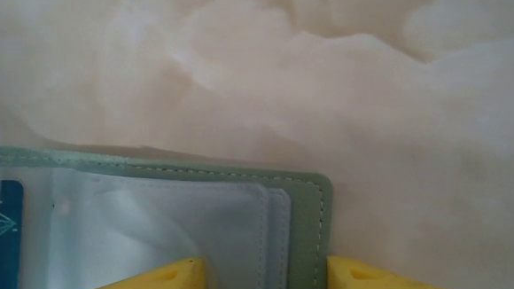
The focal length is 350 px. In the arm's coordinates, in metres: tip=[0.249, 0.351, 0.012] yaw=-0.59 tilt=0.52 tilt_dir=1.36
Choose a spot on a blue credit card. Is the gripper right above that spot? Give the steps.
Blue credit card: at (1, 263)
Spot straight below the gripper: (265, 273)
Error right in the image ≈ -0.078 m
Error up in the image ≈ 0.001 m
Image right, in the arm's axes = (cos(yaw), sin(yaw)) = (cos(-0.59), sin(-0.59)) = (0.831, -0.556)
Image up, in the arm's axes = (-sin(yaw), cos(yaw)) = (0.556, 0.831)
Move = error right × image right + error up × image up = -0.078 × (0.831, -0.556) + 0.001 × (0.556, 0.831) = (-0.064, 0.044) m
New position = tip + move = (0.249, 0.351) + (-0.064, 0.044) = (0.185, 0.395) m
Distance to move = √((-0.064)² + 0.044²) = 0.078 m
Lined up (within 0.02 m)? 0.078 ≥ 0.02, so no
